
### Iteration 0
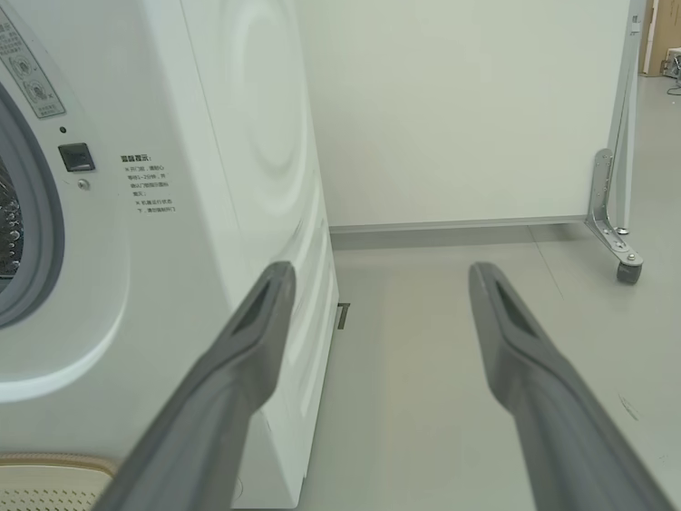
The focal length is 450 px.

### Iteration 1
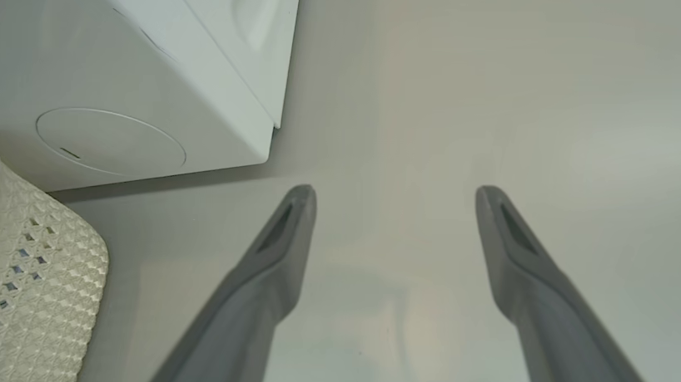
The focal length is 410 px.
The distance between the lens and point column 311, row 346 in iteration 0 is sixty-nine centimetres.
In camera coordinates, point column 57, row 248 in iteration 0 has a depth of forty-one centimetres.

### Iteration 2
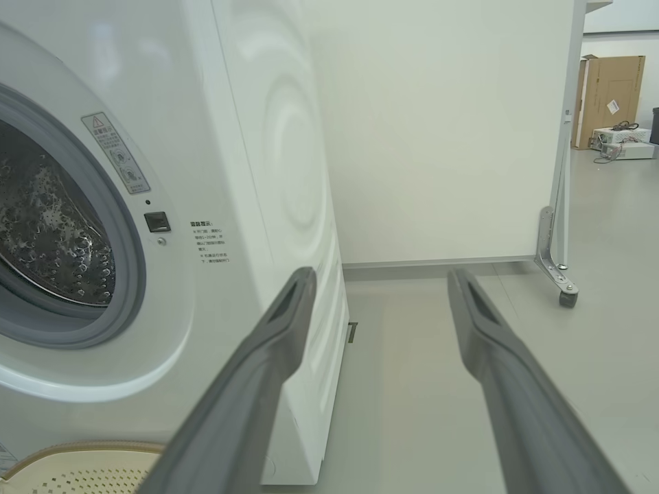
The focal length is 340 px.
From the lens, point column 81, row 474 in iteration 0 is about fifty-one centimetres away.
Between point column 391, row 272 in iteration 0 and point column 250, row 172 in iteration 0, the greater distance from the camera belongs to point column 391, row 272 in iteration 0.
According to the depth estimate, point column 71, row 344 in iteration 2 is forty-eight centimetres from the camera.
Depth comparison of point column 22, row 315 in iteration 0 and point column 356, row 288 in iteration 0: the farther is point column 356, row 288 in iteration 0.
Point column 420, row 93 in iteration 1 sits forty-four centimetres from the camera.
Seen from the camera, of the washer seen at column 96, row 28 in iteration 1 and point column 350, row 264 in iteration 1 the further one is point column 350, row 264 in iteration 1.
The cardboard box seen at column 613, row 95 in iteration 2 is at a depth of two hundred eighty-seven centimetres.
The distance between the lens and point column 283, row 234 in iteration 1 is nine centimetres.
